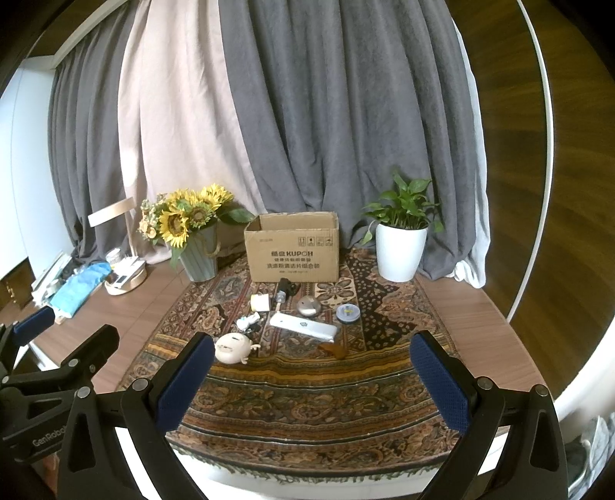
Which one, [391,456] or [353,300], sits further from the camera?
[353,300]

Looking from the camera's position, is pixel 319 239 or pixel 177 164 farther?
pixel 177 164

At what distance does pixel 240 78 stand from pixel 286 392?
0.78 metres

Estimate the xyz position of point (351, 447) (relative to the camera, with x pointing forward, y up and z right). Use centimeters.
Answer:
(24.2, -24.4, 5.3)

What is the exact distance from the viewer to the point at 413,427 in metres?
0.25

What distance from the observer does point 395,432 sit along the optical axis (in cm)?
25.3

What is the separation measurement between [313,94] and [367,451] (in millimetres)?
789

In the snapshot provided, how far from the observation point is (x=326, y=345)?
1.350ft

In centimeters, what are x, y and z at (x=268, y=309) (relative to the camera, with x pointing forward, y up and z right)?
(50.5, -9.8, -9.4)

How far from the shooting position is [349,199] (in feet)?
2.09

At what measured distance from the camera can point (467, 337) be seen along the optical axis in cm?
39.6

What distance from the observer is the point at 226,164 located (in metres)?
0.62

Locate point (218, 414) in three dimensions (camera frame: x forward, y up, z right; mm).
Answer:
(289, -230, -142)

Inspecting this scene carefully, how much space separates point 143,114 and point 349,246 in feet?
2.77

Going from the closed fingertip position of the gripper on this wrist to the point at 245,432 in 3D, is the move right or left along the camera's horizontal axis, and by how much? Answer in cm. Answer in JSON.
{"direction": "left", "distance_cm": 9.5}

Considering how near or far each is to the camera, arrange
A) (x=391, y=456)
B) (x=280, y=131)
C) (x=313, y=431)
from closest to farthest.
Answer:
(x=391, y=456), (x=313, y=431), (x=280, y=131)

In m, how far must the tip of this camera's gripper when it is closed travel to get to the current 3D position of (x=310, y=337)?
0.33

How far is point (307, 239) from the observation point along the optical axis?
0.55 metres

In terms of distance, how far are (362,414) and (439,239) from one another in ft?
1.58

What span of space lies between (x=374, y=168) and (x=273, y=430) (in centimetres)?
67.0

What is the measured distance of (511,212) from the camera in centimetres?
39.0

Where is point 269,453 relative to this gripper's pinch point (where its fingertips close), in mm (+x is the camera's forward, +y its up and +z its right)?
(109, -218, -57)

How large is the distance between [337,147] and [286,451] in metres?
0.64

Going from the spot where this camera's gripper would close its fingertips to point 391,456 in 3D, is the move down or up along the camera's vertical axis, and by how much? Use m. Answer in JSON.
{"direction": "down", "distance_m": 0.216}

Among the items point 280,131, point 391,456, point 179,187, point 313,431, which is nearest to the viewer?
point 391,456

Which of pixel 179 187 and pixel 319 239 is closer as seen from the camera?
pixel 319 239

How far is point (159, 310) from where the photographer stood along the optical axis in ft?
1.71
